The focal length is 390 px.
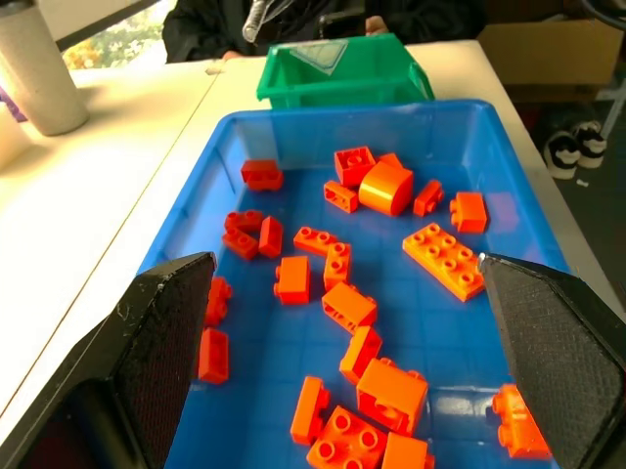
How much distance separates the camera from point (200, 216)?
27.9 cm

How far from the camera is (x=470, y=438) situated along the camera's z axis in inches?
7.62

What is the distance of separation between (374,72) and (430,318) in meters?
0.313

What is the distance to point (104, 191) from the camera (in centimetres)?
39.7

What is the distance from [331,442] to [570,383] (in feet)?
0.495

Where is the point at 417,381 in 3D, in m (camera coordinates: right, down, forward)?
(0.051, 0.071, 0.188)

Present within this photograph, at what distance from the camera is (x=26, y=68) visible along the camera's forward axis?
456mm

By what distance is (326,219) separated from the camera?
1.038 feet

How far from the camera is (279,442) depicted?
203mm

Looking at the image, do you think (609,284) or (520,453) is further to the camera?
(609,284)

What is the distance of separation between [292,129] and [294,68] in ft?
0.449

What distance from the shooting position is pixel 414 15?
746 millimetres

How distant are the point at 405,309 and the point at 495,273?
0.533ft

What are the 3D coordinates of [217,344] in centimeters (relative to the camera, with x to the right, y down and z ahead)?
(-5.7, 6.5, 23.4)

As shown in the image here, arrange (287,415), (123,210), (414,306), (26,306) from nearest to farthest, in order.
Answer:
(287,415) < (414,306) < (26,306) < (123,210)

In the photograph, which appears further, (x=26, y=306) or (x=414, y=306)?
(x=26, y=306)

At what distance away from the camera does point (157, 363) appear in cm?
6.7

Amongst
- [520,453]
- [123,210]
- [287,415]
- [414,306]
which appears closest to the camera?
[520,453]

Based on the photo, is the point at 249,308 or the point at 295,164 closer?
the point at 249,308

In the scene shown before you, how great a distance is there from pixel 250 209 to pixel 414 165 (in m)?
0.153

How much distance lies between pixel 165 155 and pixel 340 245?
0.264 m

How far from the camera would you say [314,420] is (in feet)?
0.650

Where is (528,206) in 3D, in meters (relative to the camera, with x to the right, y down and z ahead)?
(0.129, -0.018, 0.229)
